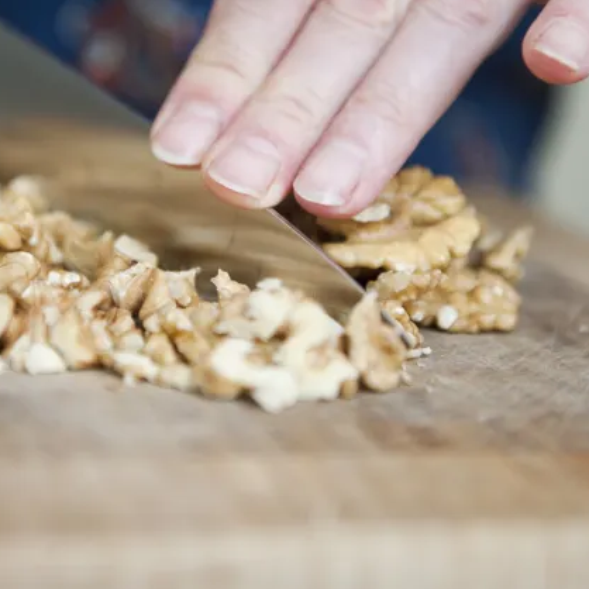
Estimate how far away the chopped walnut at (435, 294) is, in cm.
39.4
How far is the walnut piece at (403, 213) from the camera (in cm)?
41.2
